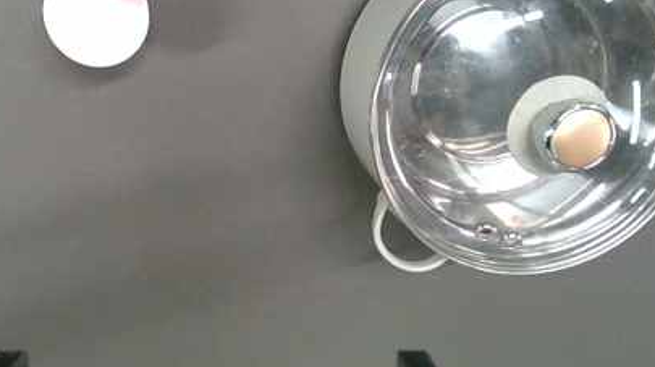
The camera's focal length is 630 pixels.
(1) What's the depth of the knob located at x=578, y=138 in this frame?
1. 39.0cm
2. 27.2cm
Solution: 1. 39.0cm
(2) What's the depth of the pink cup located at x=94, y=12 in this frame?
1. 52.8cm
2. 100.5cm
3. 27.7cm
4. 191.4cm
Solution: 1. 52.8cm
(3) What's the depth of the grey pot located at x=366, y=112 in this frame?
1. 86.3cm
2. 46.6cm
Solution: 2. 46.6cm
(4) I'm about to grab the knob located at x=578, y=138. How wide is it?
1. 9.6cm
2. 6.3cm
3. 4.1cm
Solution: 3. 4.1cm
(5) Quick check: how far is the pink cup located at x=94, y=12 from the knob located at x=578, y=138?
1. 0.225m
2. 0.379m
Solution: 2. 0.379m
